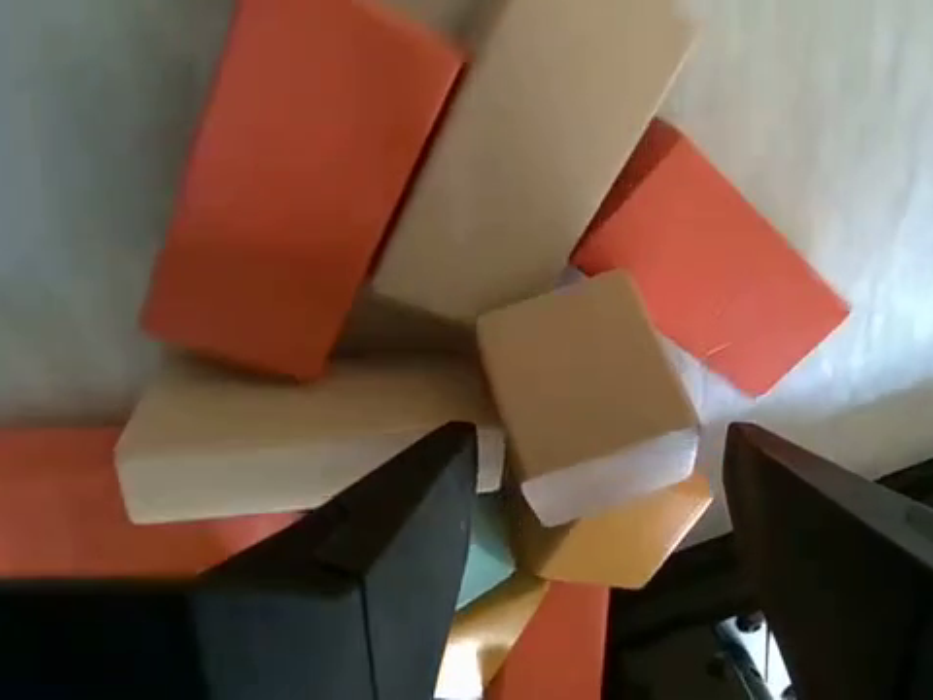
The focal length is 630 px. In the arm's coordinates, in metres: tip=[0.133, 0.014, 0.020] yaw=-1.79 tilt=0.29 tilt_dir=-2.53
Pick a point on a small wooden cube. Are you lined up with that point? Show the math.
Small wooden cube: at (587, 397)
Going straight down, the gripper lands at: (599, 460)
Offset right in the image ≈ -0.004 m
Offset up in the image ≈ 0.019 m
Image right, in the arm's axes = (cos(yaw), sin(yaw)) = (cos(-1.79), sin(-1.79)) = (-0.217, -0.976)
Image up, in the arm's axes = (-sin(yaw), cos(yaw)) = (0.976, -0.217)
Move = offset right * image right + offset up * image up = -0.004 * (-0.217, -0.976) + 0.019 * (0.976, -0.217) = (0.019, 0.000) m
New position = tip + move = (0.133, 0.014) + (0.019, 0.000) = (0.152, 0.014) m
Length of the move = sqrt(0.019^2 + 0.000^2) = 0.019 m
Lined up (within 0.02 m)? 0.019 < 0.02, so yes
